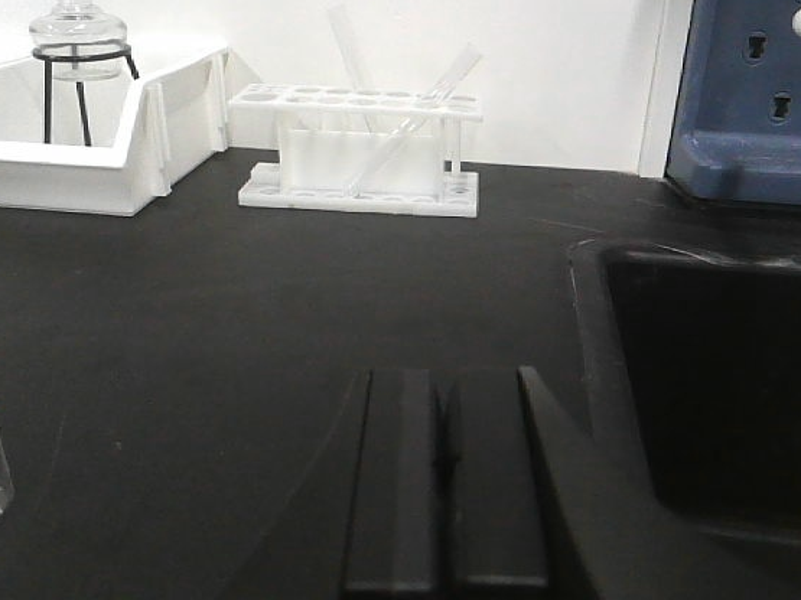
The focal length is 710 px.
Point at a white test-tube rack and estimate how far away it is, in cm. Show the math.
Location: (324, 142)
Edges: (350, 211), (356, 92)
Span in pixels = √((356 - 350)² + (211 - 92)²) = 119 px
True span ≈ 10.7 cm
Distance from the camera = focal length · true span / span in pixels = 710 · 10.7 / 119 = 63.8 cm
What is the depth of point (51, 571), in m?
0.297
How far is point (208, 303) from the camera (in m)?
0.491
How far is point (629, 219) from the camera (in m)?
0.647
